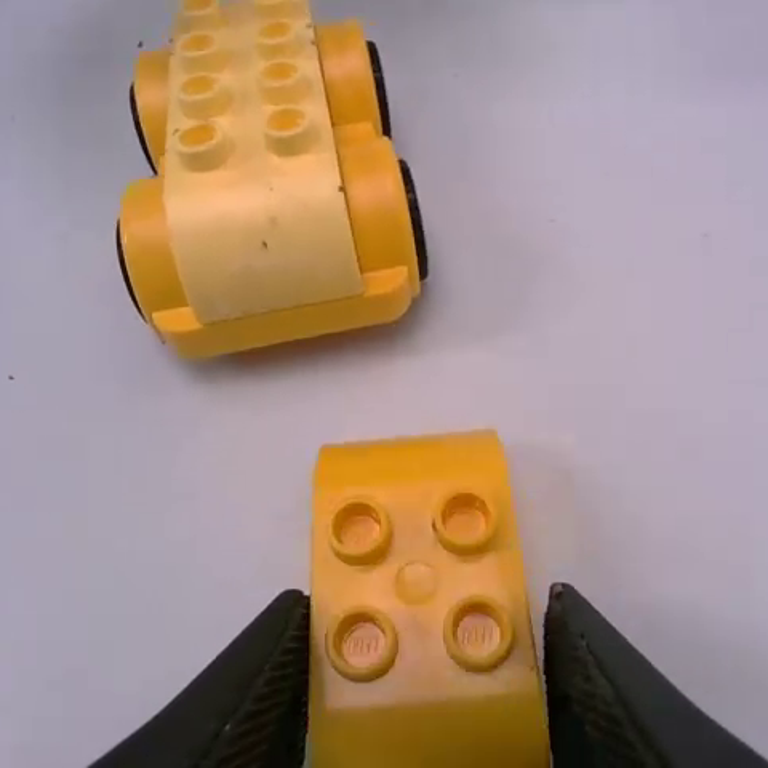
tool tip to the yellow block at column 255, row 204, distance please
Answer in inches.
Something like 3in.
